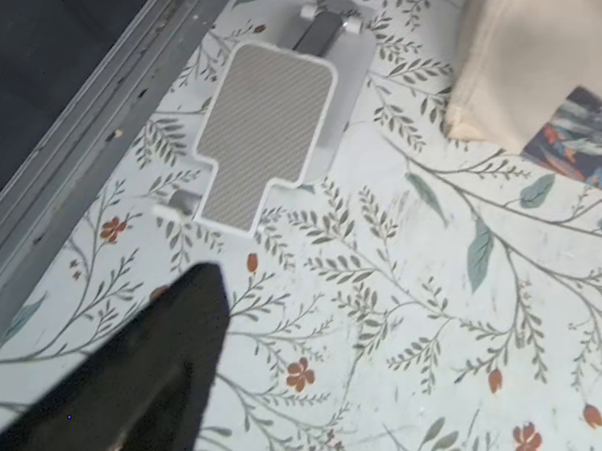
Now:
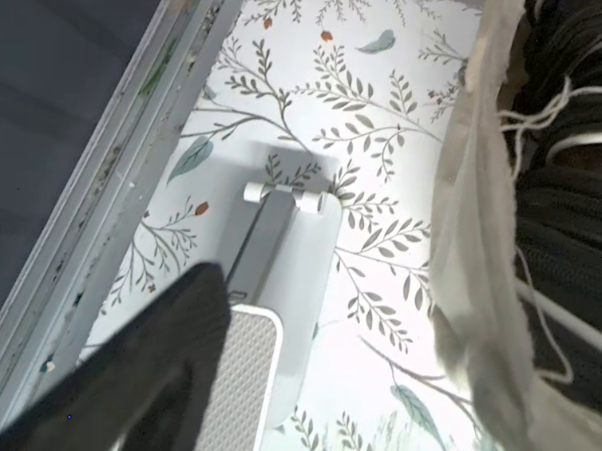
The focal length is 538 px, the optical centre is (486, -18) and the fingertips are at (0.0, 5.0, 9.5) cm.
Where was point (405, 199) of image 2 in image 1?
[428, 44]
